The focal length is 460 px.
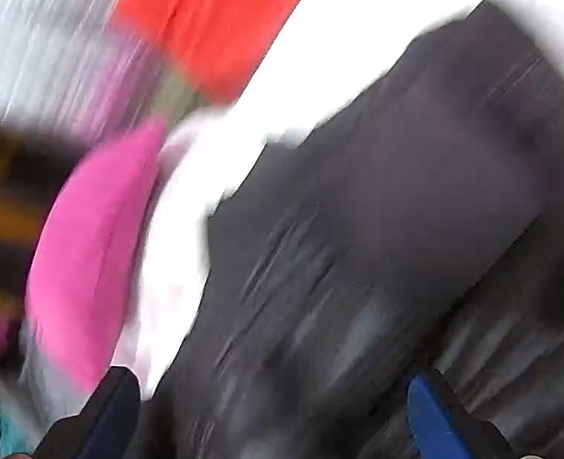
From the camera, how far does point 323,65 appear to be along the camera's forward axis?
434 mm

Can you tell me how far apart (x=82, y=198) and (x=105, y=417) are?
1.850 feet

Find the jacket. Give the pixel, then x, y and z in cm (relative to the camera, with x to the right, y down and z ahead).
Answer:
(485, 285), at (8.5, 2.3, 17.7)

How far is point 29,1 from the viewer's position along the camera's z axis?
0.753m

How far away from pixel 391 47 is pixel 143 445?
1.376ft

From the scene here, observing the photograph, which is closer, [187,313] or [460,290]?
[460,290]

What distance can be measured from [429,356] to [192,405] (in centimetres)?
27.9

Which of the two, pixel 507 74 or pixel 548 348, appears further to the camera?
pixel 507 74

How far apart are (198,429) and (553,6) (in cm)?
42.1

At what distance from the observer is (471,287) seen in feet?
0.604

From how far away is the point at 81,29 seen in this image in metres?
0.831

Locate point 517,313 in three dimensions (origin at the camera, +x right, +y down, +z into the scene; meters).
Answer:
(0.090, 0.031, 0.157)

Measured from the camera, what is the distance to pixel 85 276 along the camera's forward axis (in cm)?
56.7

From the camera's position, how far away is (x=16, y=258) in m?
0.969

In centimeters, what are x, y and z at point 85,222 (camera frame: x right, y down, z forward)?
(-26.4, -1.2, 57.5)

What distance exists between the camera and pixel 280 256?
34.1 cm

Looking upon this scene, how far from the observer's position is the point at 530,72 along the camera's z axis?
0.173 metres

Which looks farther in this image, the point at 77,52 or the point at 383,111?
the point at 77,52
